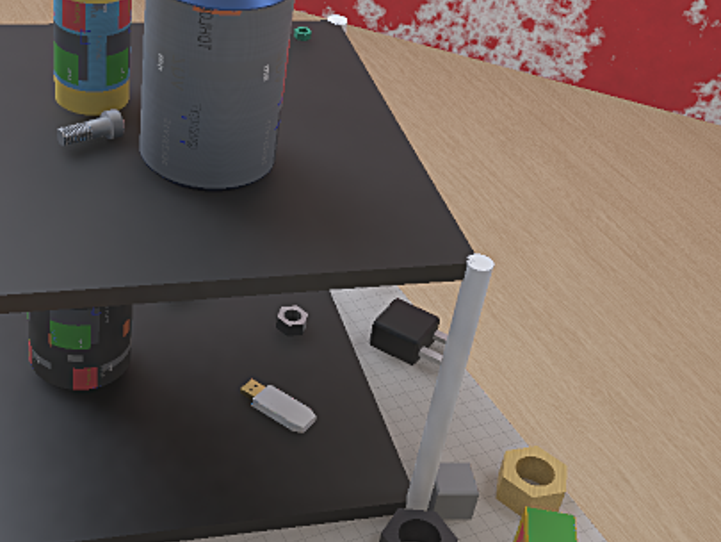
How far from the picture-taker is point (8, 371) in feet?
2.420

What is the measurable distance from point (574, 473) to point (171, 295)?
162.5 centimetres

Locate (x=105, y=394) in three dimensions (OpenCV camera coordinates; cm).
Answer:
(-16.1, 7.8, 73.5)

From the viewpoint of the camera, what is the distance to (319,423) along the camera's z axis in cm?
74.4

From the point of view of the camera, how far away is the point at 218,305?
82.0 cm

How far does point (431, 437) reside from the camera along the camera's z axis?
26.17 inches

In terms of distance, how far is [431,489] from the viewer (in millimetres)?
694

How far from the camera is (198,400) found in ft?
2.440

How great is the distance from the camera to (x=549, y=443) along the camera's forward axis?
6.967 feet

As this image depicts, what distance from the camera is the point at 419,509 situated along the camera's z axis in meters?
0.700

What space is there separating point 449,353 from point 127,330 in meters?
0.217

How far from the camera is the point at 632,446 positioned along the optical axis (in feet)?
7.050

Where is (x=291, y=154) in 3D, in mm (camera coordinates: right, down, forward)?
(-39, -65, 652)

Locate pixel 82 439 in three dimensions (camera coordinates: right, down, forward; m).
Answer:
(-0.168, 0.102, 0.702)
